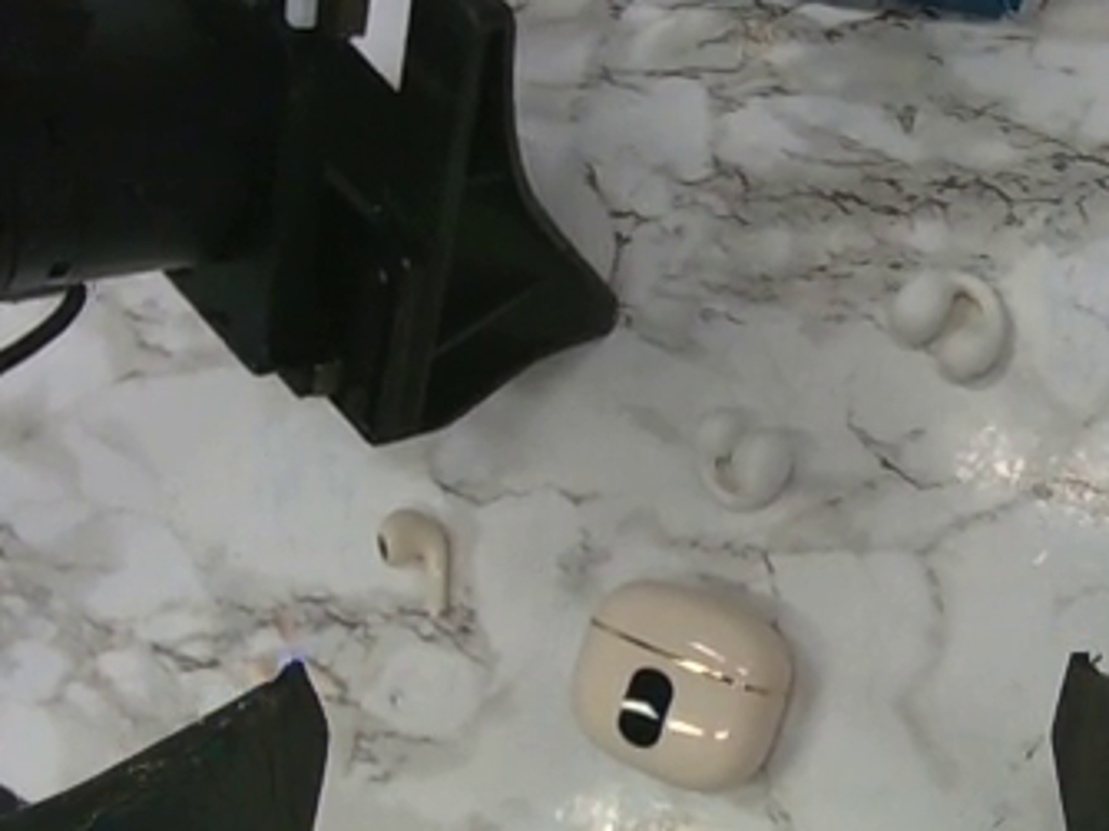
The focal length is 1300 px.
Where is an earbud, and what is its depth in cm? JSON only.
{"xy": [951, 316], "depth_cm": 31.0}
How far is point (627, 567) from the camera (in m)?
0.341
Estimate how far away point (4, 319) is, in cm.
46.7
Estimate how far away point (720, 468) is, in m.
0.328
